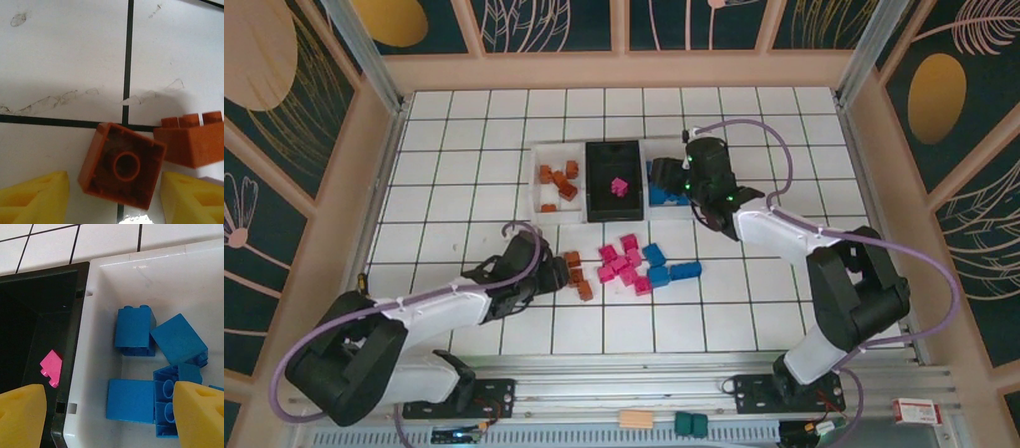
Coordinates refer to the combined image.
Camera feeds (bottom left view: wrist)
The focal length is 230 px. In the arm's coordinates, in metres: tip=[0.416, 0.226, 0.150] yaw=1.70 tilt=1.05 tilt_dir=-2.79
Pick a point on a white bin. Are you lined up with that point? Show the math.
White bin: at (168, 259)
Where the gripper would land if lowered straight down: (157, 420)
Offset right in the image ≈ 0.031 m
Offset up in the image ≈ 0.108 m
Image right, in the arm's axes = (cos(yaw), sin(yaw)) = (cos(1.70), sin(1.70)) = (-0.129, 0.992)
Image up, in the arm's axes = (-sin(yaw), cos(yaw)) = (-0.992, -0.129)
Move = offset right × image right + offset up × image up = 0.031 × (-0.129, 0.992) + 0.108 × (-0.992, -0.129) = (-0.111, 0.017) m
Goal = tip + move = (0.416, 0.226) + (-0.111, 0.017) = (0.305, 0.243) m
Length of the move = √((-0.111)² + 0.017²) = 0.112 m
Lined up (within 0.02 m)? 0.112 ≥ 0.02, so no
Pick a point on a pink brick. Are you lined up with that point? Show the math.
Pink brick: at (51, 366)
Where the gripper would land if lowered straight down: (157, 420)
Offset right in the image ≈ -0.098 m
Offset up in the image ≈ 0.053 m
Image right, in the arm's axes = (cos(yaw), sin(yaw)) = (cos(1.70), sin(1.70)) = (-0.129, 0.992)
Image up, in the arm's axes = (-sin(yaw), cos(yaw)) = (-0.992, -0.129)
Move = offset right × image right + offset up × image up = -0.098 × (-0.129, 0.992) + 0.053 × (-0.992, -0.129) = (-0.040, -0.104) m
Goal = tip + move = (0.416, 0.226) + (-0.040, -0.104) = (0.376, 0.122) m
Length of the move = √((-0.040)² + (-0.104)²) = 0.111 m
Lined up (within 0.02 m)? 0.111 ≥ 0.02, so no
